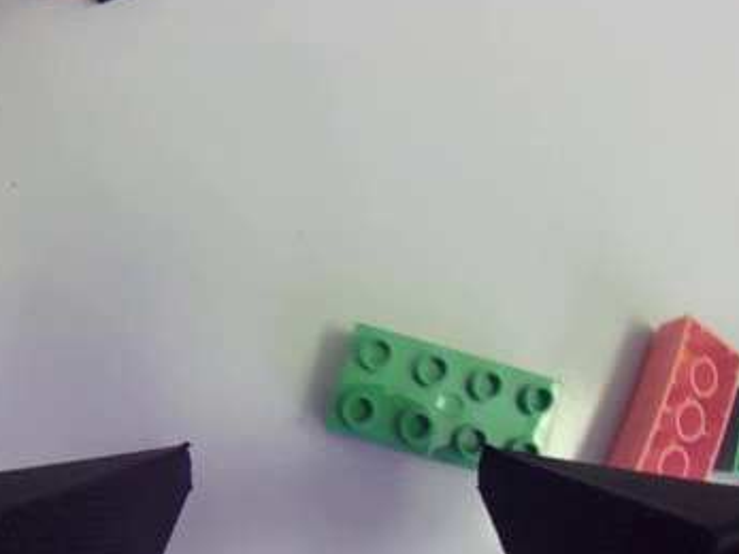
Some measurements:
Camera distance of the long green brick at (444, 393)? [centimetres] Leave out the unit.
13.1
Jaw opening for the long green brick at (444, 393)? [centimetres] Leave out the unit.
3.1
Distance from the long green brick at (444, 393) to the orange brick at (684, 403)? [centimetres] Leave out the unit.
8.2
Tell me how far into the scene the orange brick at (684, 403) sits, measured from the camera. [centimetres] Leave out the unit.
12.6
